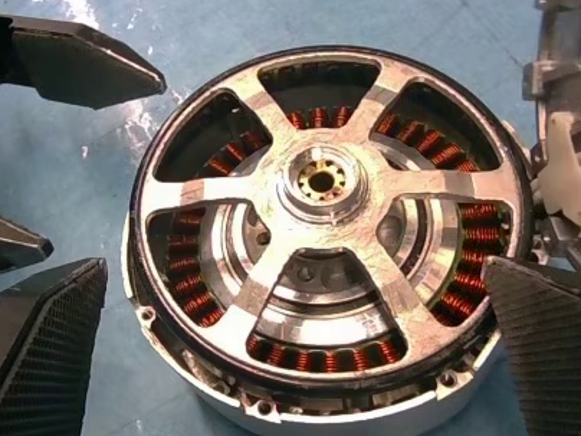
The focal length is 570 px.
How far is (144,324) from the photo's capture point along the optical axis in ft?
0.397

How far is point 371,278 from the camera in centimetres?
11.3

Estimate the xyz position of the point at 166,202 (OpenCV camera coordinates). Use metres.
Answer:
(-0.028, -0.004, 0.125)

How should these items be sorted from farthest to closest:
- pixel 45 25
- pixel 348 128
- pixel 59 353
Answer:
pixel 45 25, pixel 348 128, pixel 59 353

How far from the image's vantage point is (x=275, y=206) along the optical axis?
0.397 feet

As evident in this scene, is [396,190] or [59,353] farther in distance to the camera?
[396,190]

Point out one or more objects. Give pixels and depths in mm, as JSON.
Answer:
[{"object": "spoked rotor", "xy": [275, 117], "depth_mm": 130}]

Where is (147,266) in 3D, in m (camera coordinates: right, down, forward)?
(-0.031, 0.011, 0.119)

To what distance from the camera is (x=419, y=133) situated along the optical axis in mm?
141

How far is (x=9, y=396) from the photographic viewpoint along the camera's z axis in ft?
0.206

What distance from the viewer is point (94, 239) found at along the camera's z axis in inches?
7.33

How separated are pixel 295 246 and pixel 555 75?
0.195 ft

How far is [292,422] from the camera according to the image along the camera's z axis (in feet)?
0.357

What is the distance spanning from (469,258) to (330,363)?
36 mm

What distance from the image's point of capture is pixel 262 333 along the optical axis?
0.377 ft

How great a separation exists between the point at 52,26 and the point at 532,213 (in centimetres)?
14.2

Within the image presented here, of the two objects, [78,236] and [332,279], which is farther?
[78,236]
